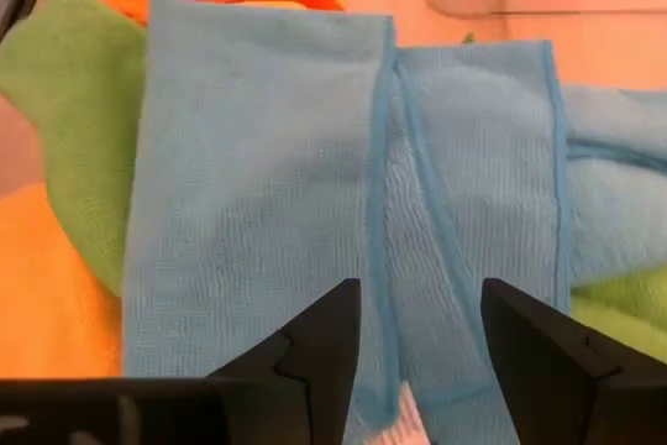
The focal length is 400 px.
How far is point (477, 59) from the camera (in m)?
0.16
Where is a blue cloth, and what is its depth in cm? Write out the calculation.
Position in the image: (320, 178)
Edge pixels: (130, 211), (569, 246)
Size in the image = √((569 - 130)² + (246 - 211)²) = 440 px
Real size ≈ 15.9 cm
Depth = focal length · real size / size in the image = 400 · 15.9 / 440 = 14.5 cm
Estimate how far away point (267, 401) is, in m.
0.05
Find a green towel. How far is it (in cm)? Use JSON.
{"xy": [73, 51], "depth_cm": 17.2}
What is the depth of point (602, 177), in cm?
15.1
